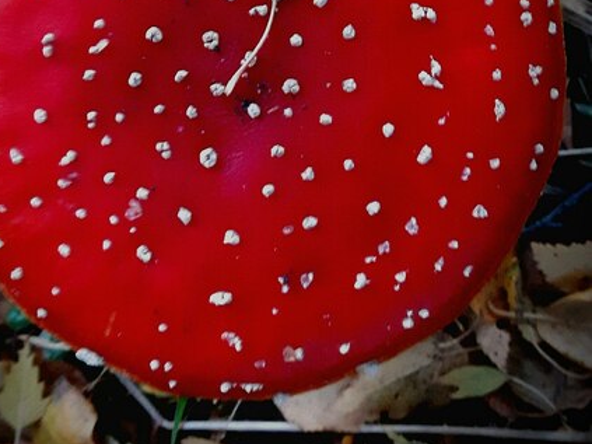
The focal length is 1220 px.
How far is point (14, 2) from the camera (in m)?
0.263
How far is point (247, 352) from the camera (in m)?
0.263
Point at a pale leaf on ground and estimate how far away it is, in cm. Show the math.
Pixel: (372, 390)
Endpoints: (286, 419), (465, 355)
Size in the image = √((465 − 286)² + (419 − 355)²) = 190 px
Physical size ≈ 5.1 cm
Depth = focal length × physical size ÷ size in the image = 1220 × 5.1 ÷ 190 = 32.7 cm
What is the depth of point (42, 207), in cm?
26.1
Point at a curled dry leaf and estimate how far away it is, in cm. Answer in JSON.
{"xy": [69, 440], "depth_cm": 33.5}
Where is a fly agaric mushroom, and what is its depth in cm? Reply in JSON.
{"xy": [242, 74], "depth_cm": 26.3}
